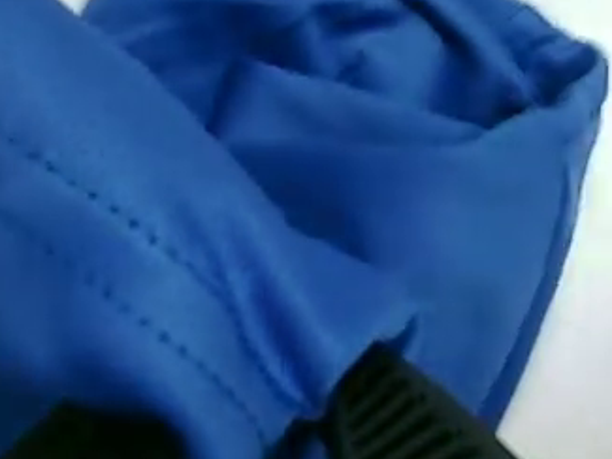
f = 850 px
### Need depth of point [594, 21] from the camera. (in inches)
5.9 in or so.

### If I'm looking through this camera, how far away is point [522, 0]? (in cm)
14.7 cm, roughly.

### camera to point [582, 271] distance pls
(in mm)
162 mm.

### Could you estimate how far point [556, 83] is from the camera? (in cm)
That's 14.8 cm.

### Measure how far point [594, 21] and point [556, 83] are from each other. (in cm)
Around 1.3 cm.

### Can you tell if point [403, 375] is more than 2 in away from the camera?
yes

